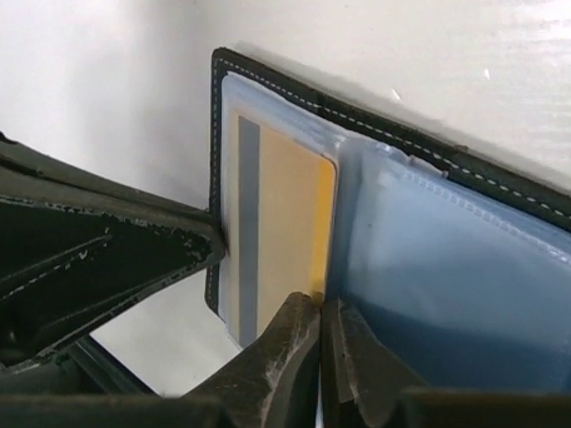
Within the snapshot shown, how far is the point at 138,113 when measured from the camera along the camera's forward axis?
25.3 centimetres

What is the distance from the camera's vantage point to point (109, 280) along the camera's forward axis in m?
0.185

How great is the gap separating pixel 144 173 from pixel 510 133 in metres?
0.188

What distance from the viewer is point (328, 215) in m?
0.139

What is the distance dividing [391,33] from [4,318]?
0.483 feet

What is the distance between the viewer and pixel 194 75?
20.7 centimetres

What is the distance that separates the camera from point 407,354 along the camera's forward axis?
12.6 cm

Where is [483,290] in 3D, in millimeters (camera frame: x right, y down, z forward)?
(41, 16, 107)

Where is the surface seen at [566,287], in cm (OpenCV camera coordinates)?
(5.0, 1.3, 9.2)

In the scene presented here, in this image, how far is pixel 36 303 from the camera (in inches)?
7.18

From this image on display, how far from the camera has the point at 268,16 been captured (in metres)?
0.166

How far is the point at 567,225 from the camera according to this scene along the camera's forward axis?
9.5cm

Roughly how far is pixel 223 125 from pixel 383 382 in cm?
11.5

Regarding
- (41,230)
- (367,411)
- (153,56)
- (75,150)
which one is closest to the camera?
(367,411)

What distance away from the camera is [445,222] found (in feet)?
0.368

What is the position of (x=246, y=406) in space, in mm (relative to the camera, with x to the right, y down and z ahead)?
(-5, 26, 73)

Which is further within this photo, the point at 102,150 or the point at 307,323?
the point at 102,150

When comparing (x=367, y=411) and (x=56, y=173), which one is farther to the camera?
(x=56, y=173)

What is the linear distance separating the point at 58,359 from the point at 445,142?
0.356m

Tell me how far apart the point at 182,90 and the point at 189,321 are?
0.339ft

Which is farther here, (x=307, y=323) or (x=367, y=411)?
(x=307, y=323)

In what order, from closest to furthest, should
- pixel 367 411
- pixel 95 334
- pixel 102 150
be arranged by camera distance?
pixel 367 411 < pixel 102 150 < pixel 95 334

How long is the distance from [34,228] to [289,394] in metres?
0.124
